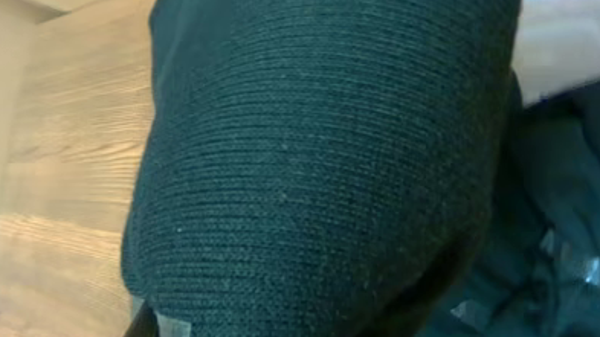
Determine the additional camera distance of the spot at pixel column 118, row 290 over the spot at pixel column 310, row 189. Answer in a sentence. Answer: From the camera, the spot at pixel column 118, row 290 is more distant than the spot at pixel column 310, row 189 by 21.6 inches.
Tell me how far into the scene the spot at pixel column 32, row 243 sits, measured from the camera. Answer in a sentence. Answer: The depth of the spot at pixel column 32, row 243 is 30.0 inches.
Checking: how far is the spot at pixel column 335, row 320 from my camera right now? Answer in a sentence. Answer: From where the picture was taken, the spot at pixel column 335, row 320 is about 2.8 inches away.
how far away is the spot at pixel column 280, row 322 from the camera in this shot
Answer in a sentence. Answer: The scene depth at the spot at pixel column 280, row 322 is 2.7 inches.
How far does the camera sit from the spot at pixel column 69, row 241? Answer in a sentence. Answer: The distance from the camera to the spot at pixel column 69, row 241 is 27.8 inches.
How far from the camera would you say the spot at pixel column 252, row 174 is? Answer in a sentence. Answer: The scene depth at the spot at pixel column 252, row 174 is 2.9 inches.
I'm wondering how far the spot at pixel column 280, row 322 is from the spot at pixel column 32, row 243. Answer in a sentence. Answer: The actual distance between the spot at pixel column 32, row 243 and the spot at pixel column 280, row 322 is close to 32.5 inches.
